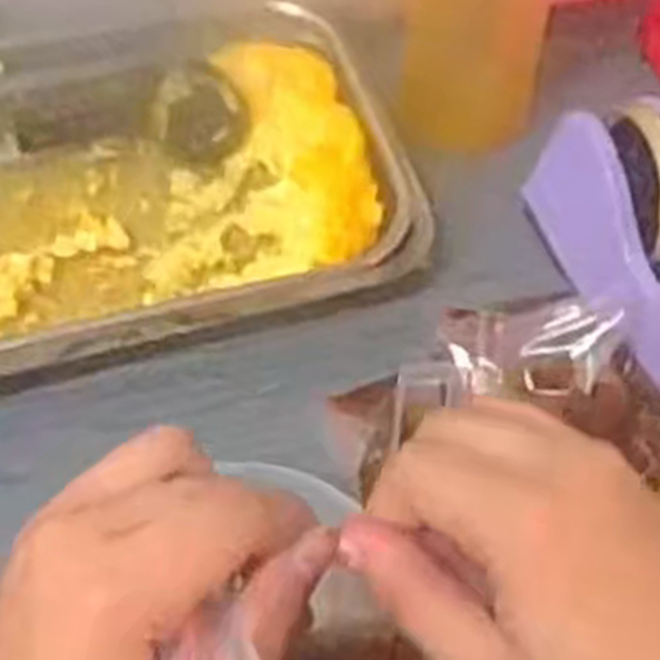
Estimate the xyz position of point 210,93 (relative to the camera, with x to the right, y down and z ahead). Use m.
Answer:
(-0.072, -0.142, 0.782)

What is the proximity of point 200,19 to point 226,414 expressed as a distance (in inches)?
9.33

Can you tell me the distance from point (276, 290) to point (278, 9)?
18.9 cm

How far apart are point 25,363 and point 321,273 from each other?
0.161 m

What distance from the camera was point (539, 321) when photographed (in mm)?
702

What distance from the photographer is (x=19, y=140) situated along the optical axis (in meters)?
0.780

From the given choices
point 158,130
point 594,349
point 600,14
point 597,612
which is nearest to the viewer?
point 597,612

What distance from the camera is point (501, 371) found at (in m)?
0.680

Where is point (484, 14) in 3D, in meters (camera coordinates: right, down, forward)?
(0.089, -0.181, 0.740)

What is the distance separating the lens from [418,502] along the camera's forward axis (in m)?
0.323

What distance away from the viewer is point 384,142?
29.13 inches

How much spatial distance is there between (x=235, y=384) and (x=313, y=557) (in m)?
0.408

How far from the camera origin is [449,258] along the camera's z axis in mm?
808

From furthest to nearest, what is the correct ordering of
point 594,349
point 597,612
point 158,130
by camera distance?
point 158,130
point 594,349
point 597,612

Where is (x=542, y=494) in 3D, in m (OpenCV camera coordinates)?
(0.050, 0.039, 0.305)

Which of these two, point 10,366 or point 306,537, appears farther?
point 10,366

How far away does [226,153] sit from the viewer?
0.779 meters

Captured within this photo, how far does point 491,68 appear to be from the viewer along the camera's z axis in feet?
2.500

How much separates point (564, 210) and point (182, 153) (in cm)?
23.2

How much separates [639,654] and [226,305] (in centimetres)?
40.9

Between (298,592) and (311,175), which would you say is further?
(311,175)

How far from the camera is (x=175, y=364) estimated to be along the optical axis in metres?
0.725

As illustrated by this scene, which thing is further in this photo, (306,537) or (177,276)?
(177,276)
